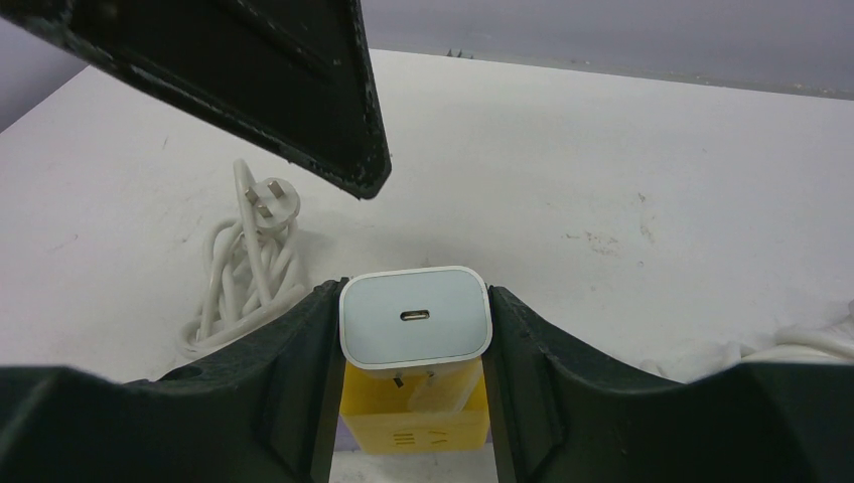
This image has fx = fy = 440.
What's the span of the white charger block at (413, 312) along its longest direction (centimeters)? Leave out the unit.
4.2
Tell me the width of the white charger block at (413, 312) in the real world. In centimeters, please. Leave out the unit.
2.8
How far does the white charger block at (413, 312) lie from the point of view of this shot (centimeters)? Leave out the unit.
12.3
